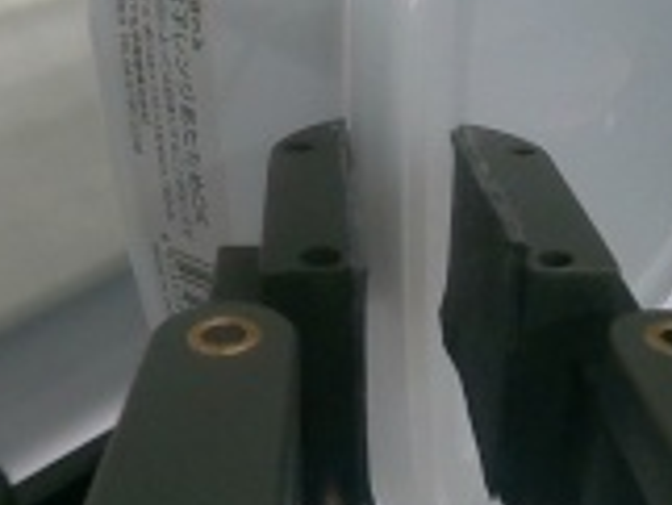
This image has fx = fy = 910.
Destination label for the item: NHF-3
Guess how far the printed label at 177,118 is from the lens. 160 mm.
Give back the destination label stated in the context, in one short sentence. The destination label is NHF-3.
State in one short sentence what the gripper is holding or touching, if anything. The gripper's jaws are open around a translucent plastic item, with no clear grip on it.
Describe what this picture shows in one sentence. A close-up shows a dark two-jaw gripper open in front of translucent, whitish plastic with small printed text on its left side.
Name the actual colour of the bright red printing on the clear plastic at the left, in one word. Black
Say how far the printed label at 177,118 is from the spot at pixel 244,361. 95 mm.
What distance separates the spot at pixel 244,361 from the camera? 73 mm.
